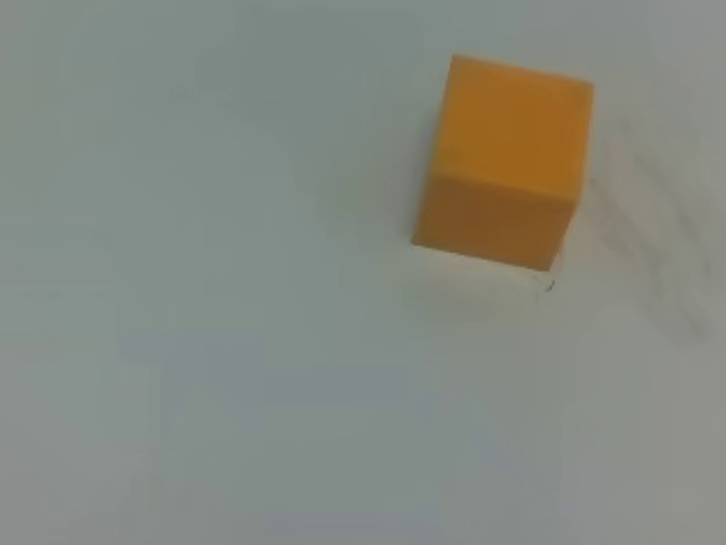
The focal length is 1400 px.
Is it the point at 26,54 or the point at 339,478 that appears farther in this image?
the point at 26,54

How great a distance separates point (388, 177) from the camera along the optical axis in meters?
0.41

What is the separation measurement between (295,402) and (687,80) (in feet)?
0.55

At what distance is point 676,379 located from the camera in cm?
38.2

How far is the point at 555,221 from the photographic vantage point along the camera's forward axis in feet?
1.22

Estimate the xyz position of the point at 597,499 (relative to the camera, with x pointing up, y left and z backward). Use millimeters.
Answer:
(-56, -58, -361)

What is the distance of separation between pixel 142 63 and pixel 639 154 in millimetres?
152

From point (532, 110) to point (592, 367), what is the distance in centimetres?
7.0

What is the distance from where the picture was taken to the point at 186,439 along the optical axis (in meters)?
0.36

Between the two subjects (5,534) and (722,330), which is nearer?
(5,534)

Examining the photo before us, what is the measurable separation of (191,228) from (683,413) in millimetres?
141

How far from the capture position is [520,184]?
1.193 feet

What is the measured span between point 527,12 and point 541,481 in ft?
0.53

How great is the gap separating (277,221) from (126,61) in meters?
0.07

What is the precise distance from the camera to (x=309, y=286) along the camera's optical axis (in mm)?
388

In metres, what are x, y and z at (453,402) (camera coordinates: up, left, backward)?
(-0.034, -0.023, -0.372)

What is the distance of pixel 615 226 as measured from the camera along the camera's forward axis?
40.7 cm

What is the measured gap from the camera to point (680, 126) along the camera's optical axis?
429 millimetres

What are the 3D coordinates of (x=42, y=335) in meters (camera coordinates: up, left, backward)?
(-0.017, 0.085, -0.372)

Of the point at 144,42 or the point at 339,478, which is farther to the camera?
the point at 144,42

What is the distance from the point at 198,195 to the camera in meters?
0.40
